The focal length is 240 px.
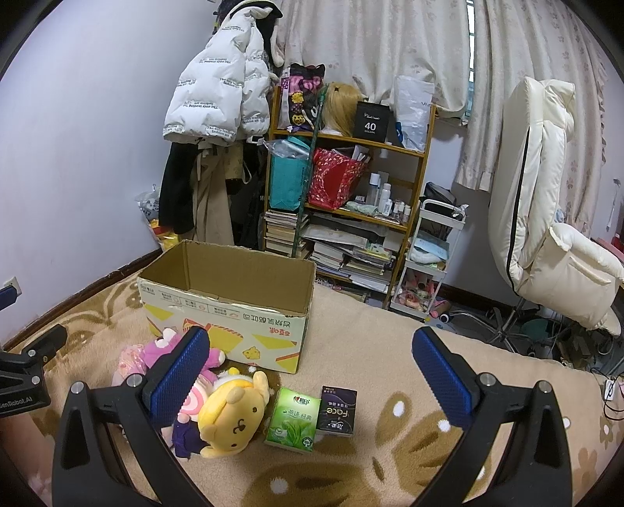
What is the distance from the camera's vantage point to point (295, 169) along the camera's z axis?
3.167 feet

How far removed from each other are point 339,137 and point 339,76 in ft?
1.308

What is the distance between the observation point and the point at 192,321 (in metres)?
0.287

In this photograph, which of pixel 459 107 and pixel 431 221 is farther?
pixel 431 221

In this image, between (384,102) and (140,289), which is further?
(384,102)

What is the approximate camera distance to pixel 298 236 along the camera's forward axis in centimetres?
103.3

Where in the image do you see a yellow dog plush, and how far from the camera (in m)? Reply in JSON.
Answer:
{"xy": [234, 417], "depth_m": 0.190}

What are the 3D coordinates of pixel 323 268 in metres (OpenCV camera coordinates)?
(0.059, 0.048, 1.187)

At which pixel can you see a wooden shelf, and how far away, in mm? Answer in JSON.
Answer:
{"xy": [370, 219], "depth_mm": 1003}

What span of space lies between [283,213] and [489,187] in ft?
3.116

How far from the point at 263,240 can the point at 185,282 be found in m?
0.818

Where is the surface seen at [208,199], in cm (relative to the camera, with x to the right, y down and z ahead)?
(-50.2, -29.0, 108.1)

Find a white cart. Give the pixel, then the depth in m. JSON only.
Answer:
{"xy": [429, 254], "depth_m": 0.942}

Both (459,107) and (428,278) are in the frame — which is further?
(428,278)

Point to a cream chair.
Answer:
(546, 218)

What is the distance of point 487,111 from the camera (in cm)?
71.3

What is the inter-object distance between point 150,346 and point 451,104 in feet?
4.261

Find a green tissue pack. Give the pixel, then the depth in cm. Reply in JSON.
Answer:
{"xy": [293, 421], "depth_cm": 22.5}

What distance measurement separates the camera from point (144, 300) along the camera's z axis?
0.283m

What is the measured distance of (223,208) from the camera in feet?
3.623

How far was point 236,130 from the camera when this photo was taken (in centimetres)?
80.1

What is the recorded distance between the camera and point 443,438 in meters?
0.224

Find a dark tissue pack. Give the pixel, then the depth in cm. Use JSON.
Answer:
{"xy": [337, 410], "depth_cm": 25.6}
